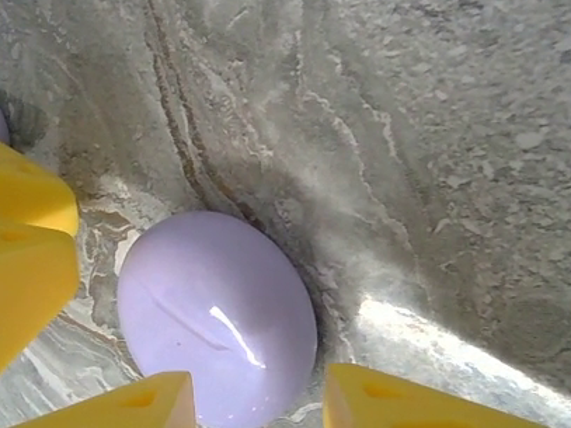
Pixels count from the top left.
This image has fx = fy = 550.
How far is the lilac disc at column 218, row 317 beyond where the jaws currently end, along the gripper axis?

About 17 mm, forward only.

